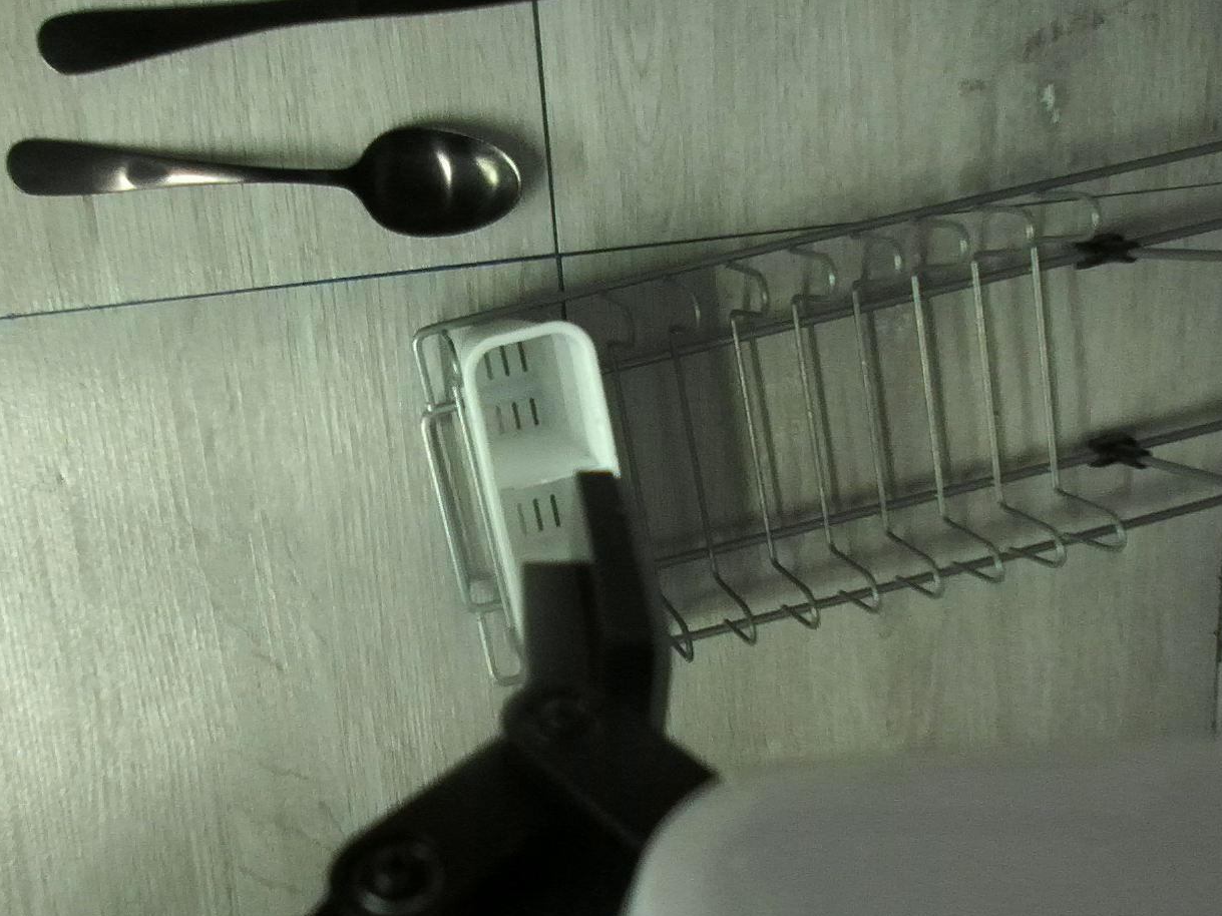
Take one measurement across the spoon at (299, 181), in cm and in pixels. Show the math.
Physical span ≈ 19.4 cm
Edges: (14, 181), (520, 181)
Apparent span = 520 - 14 = 506 px
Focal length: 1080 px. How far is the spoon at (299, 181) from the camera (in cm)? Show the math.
Depth = focal length * physical span / apparent span = 1080 * 19.4 / 506 = 41.4 cm
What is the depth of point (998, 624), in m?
0.51
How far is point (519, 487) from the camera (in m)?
0.36
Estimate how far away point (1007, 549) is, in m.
0.50
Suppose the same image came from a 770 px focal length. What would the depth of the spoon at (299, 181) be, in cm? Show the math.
Depth = focal length * physical span / apparent span = 770 * 19.4 / 506 = 29.5 cm
